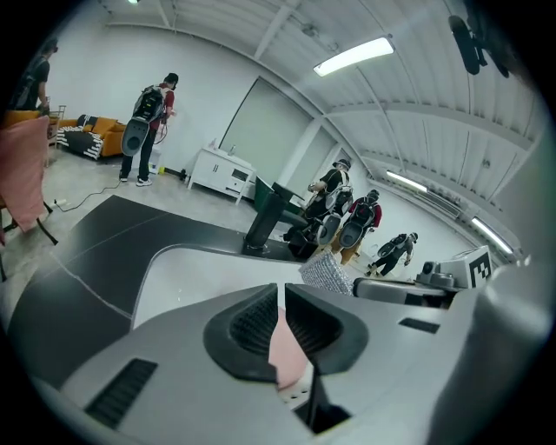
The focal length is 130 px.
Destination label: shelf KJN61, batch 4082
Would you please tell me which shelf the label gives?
Shelf KJN61.
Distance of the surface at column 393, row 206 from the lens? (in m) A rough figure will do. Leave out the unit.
3.4
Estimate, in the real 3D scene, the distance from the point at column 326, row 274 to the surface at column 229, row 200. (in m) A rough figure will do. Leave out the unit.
2.5
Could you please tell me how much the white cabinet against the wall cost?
I'm afraid the photo can't show what the cabinet cost.
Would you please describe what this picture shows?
A wide-angle view from a gripper shows a bright room with a white ceiling, where several people wearing gear on their backs stand around near furniture and a dark table.
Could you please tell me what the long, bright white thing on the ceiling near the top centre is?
A ceiling light.
